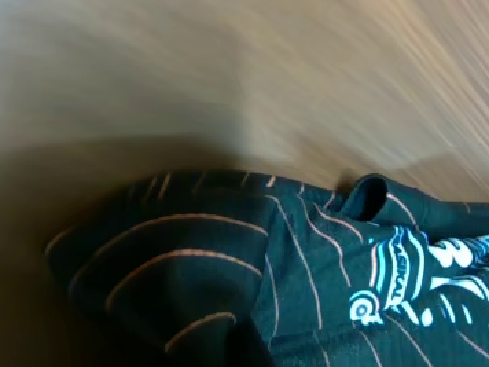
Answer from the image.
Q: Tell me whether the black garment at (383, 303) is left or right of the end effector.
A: It's right for the black garment at (383, 303).
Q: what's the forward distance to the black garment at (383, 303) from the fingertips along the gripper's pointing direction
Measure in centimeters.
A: It's 2.3 centimeters.
